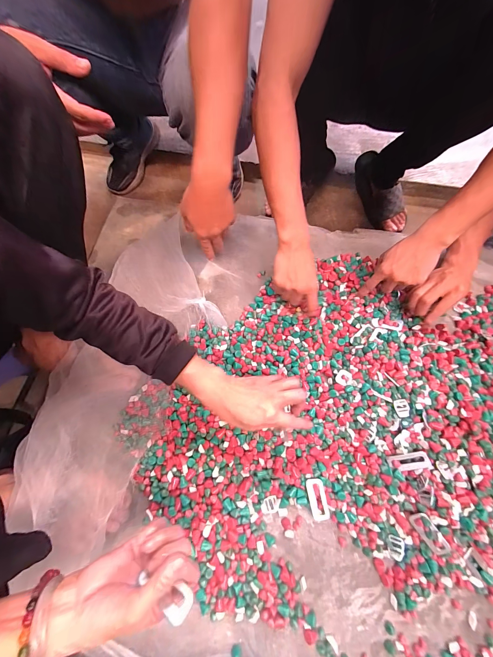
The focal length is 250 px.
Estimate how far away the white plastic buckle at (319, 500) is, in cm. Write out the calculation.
Endpoints: (312, 478), (322, 521)
True size ≈ 7.1 cm
Apparent size = √((322 - 312)² + (521 - 478)²) = 44 px
Distance = focal length · true size / apparent size = 250 · 7.1 / 44 = 40.3 cm
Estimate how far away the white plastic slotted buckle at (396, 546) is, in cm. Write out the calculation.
Endpoints: (394, 535), (398, 561)
True size ≈ 4.0 cm
Apparent size = √((398 - 394)² + (561 - 535)²) = 26 px
Distance = focal length · true size / apparent size = 250 · 4.0 / 26 = 38.5 cm
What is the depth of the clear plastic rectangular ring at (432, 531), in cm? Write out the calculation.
Endpoints: (414, 514), (446, 554)
True size ≈ 7.6 cm
Apparent size = √((446 - 414)² + (554 - 514)²) = 51 px
Distance = focal length · true size / apparent size = 250 · 7.6 / 51 = 37.3 cm
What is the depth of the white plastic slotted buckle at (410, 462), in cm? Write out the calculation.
Endpoints: (388, 463), (430, 460)
True size ≈ 6.6 cm
Apparent size = √((430 - 388)² + (463 - 460)²) = 42 px
Distance = focal length · true size / apparent size = 250 · 6.6 / 42 = 39.3 cm
